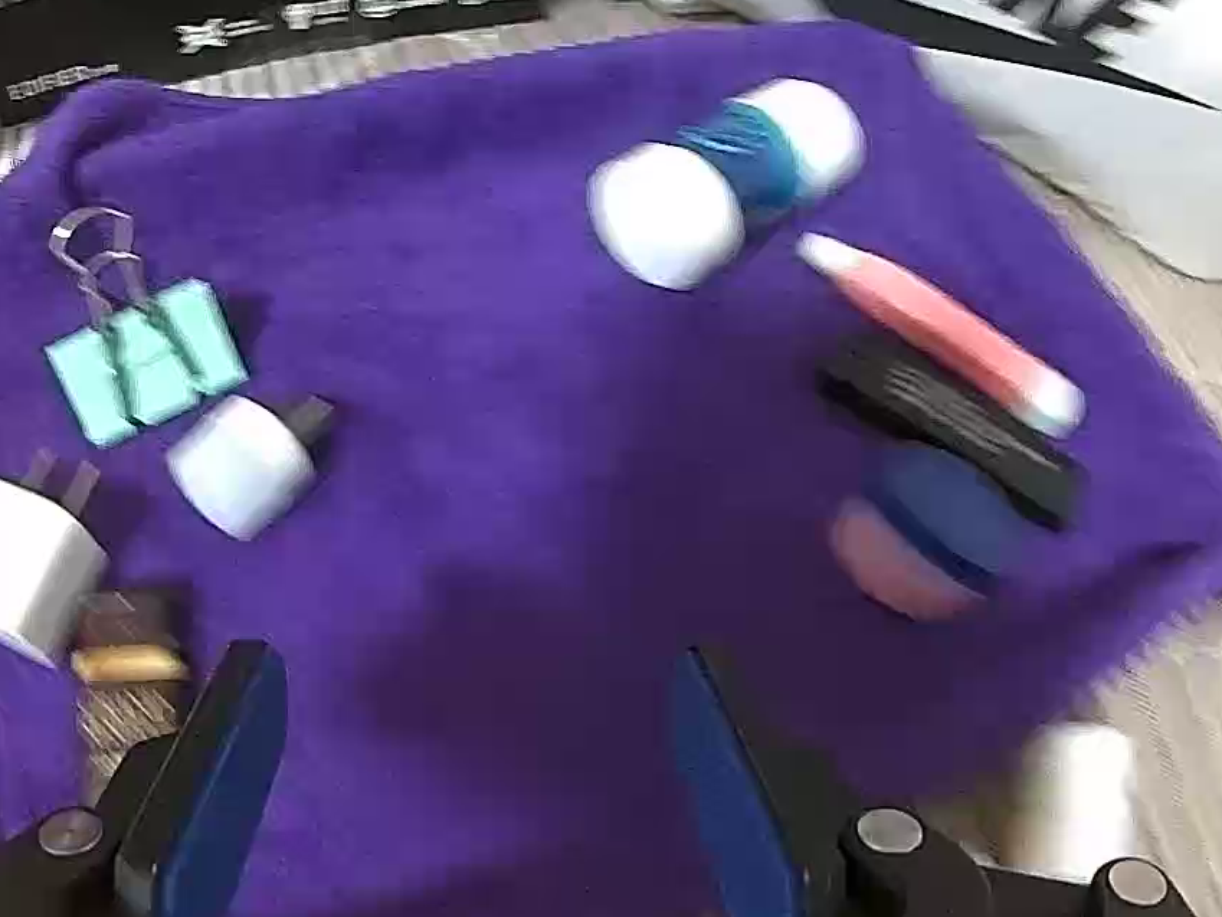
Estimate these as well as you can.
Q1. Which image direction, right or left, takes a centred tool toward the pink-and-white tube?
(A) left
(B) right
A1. B

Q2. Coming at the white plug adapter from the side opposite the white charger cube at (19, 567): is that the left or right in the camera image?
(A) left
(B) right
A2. B

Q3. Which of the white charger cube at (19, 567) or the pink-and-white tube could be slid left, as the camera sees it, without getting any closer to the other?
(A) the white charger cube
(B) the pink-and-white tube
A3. A

